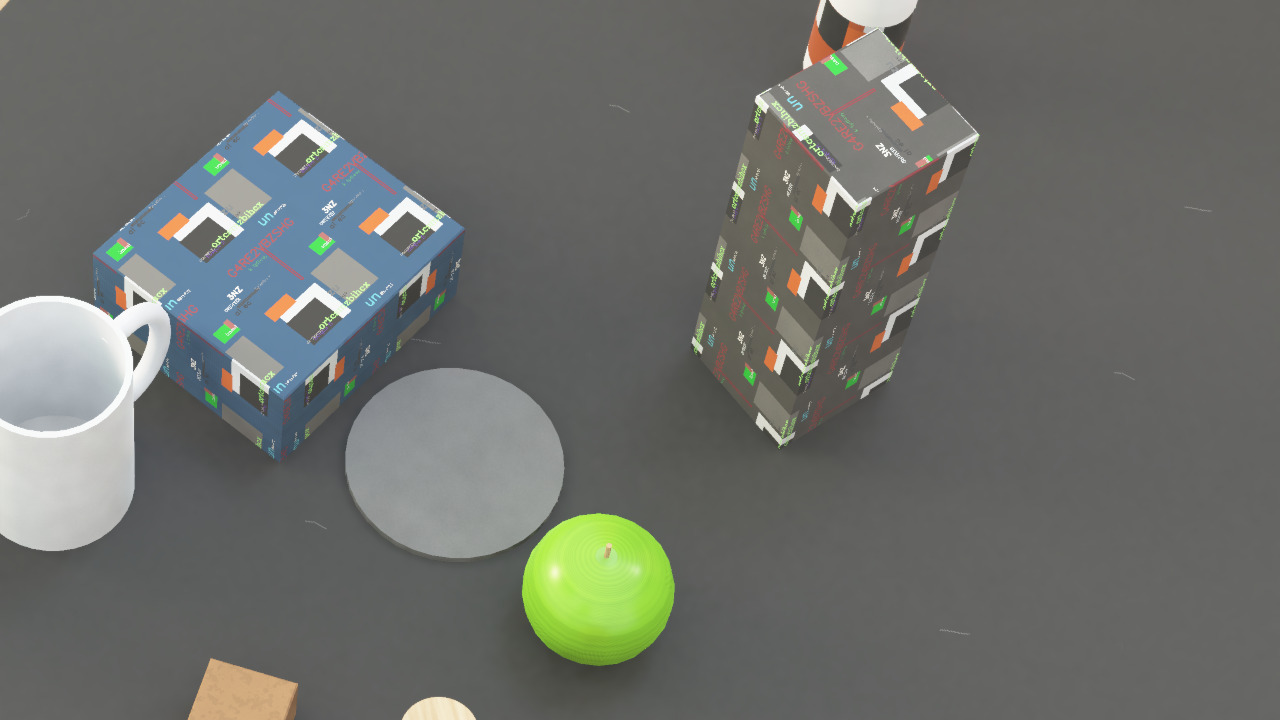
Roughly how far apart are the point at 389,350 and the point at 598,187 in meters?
0.15

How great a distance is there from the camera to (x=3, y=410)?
1.49 meters

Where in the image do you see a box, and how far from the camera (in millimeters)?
(830,235), 1413 millimeters

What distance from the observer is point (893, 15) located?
5.293 feet

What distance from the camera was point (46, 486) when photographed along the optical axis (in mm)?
1430

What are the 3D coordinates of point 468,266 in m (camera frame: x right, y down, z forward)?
(-0.085, -0.047, 1.593)

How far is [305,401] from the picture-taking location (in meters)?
1.50

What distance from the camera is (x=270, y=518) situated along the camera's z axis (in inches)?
59.21

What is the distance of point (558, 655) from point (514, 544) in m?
0.06

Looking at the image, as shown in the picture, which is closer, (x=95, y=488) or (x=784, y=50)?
(x=95, y=488)

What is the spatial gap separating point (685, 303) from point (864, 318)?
5.20 inches

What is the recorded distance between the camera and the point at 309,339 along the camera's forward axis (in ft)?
4.88

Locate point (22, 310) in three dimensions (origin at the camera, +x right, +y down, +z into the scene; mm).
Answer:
(-276, -22, 1430)

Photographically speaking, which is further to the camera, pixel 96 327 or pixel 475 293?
pixel 475 293

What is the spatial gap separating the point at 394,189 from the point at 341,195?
0.03 metres

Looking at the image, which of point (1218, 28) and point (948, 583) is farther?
point (1218, 28)

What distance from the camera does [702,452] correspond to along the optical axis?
5.095 ft

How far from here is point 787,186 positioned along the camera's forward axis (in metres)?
1.42
